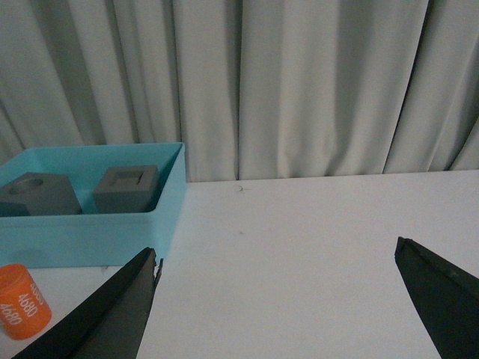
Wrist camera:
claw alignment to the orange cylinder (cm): 25 left, then 23 down
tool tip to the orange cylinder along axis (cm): 14
